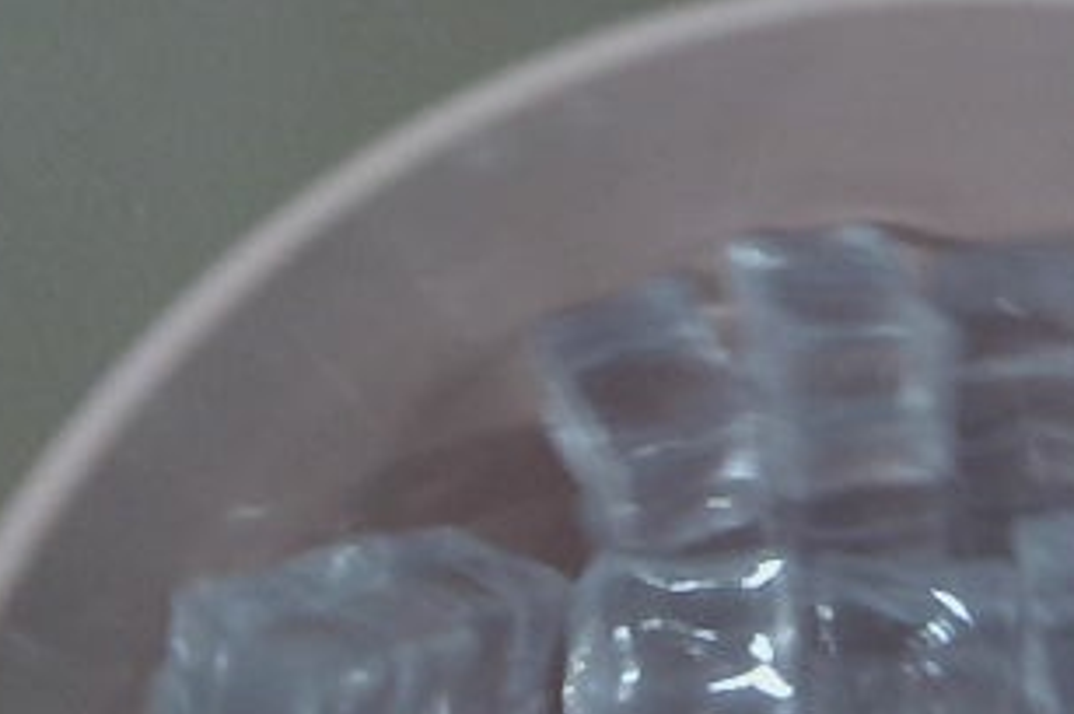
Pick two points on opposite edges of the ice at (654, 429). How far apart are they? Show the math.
Physical size ≈ 2.4 cm
Edge pixels: (568, 462), (749, 394)
Size in pixels = √((749 − 568)² + (462 − 394)²) = 193 px
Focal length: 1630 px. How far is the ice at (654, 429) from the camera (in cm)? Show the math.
Distance from the camera = focal length × physical size ÷ size in pixels = 1630 × 2.4 ÷ 193 = 20.3 cm
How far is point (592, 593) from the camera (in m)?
0.190
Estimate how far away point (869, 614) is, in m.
0.186
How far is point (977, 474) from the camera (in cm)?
20.0
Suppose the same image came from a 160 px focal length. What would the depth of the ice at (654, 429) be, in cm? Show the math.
Distance from the camera = focal length × physical size ÷ size in pixels = 160 × 2.4 ÷ 193 = 2.0 cm
